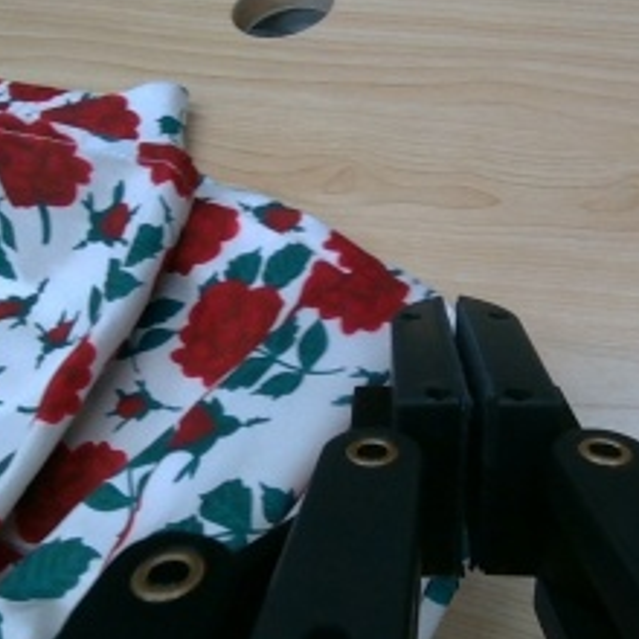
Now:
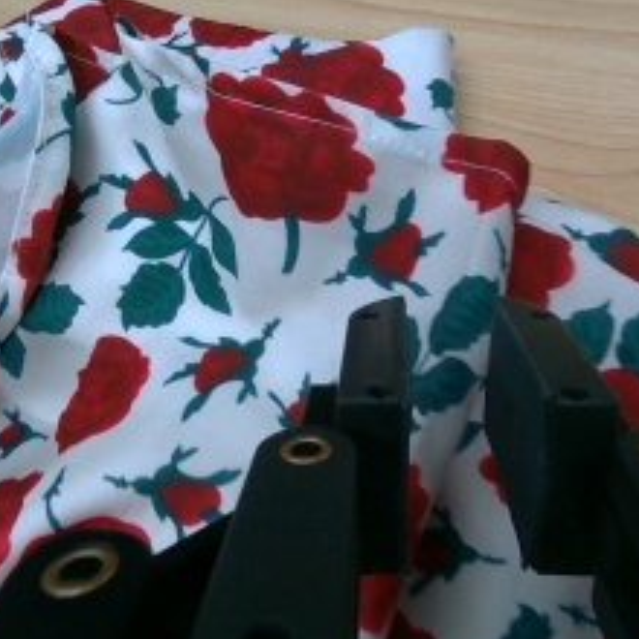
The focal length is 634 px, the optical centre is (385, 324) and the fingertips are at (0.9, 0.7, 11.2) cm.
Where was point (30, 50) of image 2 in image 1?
out of view
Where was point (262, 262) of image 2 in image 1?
[29, 238]
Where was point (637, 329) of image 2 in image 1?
[274, 261]
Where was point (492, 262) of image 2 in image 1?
[158, 217]
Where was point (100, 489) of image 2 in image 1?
out of view
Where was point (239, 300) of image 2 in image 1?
[21, 268]
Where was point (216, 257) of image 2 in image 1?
[3, 239]
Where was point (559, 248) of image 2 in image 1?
[231, 216]
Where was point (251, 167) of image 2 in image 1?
[10, 172]
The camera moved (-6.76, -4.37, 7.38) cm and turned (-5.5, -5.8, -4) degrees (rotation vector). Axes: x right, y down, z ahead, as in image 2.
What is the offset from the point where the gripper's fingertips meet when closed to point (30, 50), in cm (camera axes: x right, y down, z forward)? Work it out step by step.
In image 1: out of view, so can't triangulate
Estimated depth ≈ 16.7 cm
Right of the camera ≈ -9.5 cm
Down from the camera ≈ -7.3 cm
From the fingertips = (right, down, depth) − fingertips = (-9.5, -7.3, 16.7) − (0.9, 0.7, 11.2) = (-10.4, -8.0, 5.5) cm
Between the fingers? no
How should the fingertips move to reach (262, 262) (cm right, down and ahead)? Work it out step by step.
In image 1: (29, 238)
Lens distortion: small
Without the rotation = (29, 238) rotated by (5.5, 5.8, 4) degrees = (112, 159)
Disparity in x = 112 − 262 = -150 px
Pixels from centre = 112 − 385 = -273 px
Depth = (focal length × move right − pixels from centre × move ahead) ÷ disparity = (634 × (-6.76) − (-273) × 7.38) ÷ (-150) = (-4285.84 − (-2014.74)) ÷ (-150) = -2271.1 ÷ (-150) = 15.1 cm
Right of the camera = (x − centre x) × depth ÷ focal length = (262 − 385) × 15.1 ÷ 634 = -2.9 cm
Down from the camera = (y − centre y) × depth ÷ focal length = (262 − 324) × 15.1 ÷ 634 = -1.5 cm
From the fingertips = (right, down, depth) − fingertips = (-2.9, -1.5, 15.1) − (0.9, 0.7, 11.2) = (-3.8, -2.2, 3.9) cm
Between the fingers? no
